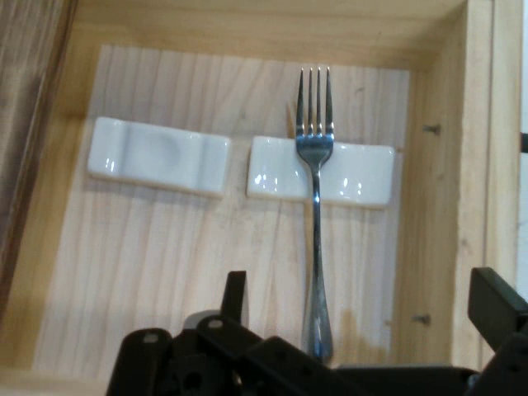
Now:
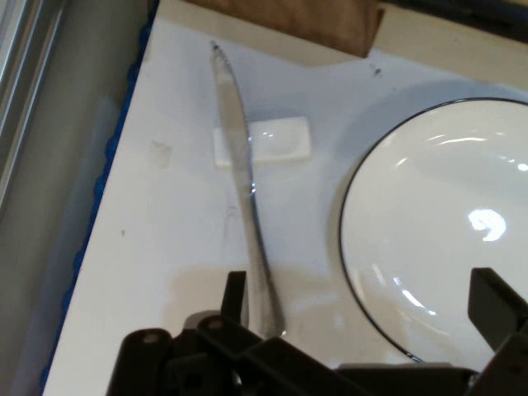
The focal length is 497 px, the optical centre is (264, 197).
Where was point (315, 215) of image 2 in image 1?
out of view
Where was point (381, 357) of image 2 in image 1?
out of view
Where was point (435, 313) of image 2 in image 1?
out of view
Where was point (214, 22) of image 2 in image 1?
out of view
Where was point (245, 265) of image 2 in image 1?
out of view
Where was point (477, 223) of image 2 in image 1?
out of view
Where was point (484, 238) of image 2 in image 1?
out of view
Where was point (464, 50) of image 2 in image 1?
out of view
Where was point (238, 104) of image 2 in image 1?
out of view
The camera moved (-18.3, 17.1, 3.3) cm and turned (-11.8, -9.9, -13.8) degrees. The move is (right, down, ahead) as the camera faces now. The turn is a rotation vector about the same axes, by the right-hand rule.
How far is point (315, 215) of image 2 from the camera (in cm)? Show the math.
Match in image 1: out of view, so can't triangulate
Depth: about 37.4 cm
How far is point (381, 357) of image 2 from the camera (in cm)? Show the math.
Match in image 1: out of view, so can't triangulate
Depth: about 35.4 cm
